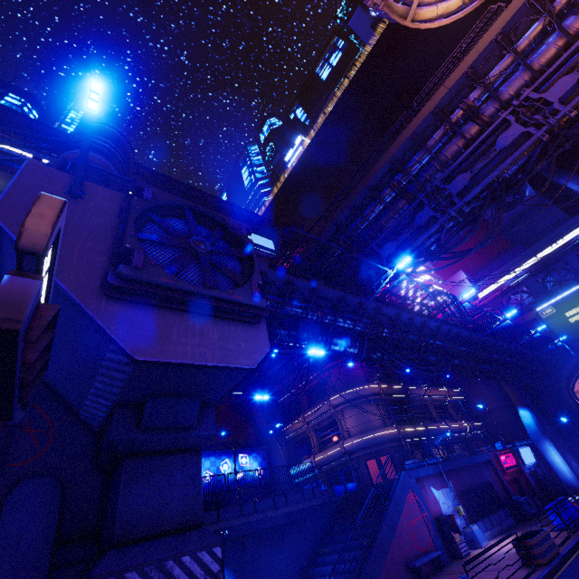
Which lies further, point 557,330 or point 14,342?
point 557,330

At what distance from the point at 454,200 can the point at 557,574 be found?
16.4 meters

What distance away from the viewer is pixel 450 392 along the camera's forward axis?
133 ft

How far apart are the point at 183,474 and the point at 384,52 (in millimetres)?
78611

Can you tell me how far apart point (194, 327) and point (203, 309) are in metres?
0.55

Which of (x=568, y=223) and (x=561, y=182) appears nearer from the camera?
(x=568, y=223)

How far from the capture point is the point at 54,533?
7043 millimetres

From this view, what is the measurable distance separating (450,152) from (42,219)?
1883 centimetres

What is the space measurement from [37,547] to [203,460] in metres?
20.0

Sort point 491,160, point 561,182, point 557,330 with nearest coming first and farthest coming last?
point 491,160 → point 557,330 → point 561,182

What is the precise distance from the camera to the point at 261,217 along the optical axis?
5212cm

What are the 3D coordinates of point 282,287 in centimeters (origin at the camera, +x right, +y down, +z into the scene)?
(-32, -11, 1375)

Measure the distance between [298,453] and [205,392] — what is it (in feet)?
106

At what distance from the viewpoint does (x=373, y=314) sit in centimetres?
1764

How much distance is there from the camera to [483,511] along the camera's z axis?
21.3 metres

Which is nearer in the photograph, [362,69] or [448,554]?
[448,554]

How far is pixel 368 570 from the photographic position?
1367 cm

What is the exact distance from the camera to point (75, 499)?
8.21m

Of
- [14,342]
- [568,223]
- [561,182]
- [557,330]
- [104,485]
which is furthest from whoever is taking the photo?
[561,182]

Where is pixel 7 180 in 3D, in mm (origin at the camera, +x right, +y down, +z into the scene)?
(-12678, -4904, 13023)

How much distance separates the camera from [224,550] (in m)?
16.3

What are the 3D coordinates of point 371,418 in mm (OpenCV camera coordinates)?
(8568, 13492, 30297)

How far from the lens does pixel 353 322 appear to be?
16250mm
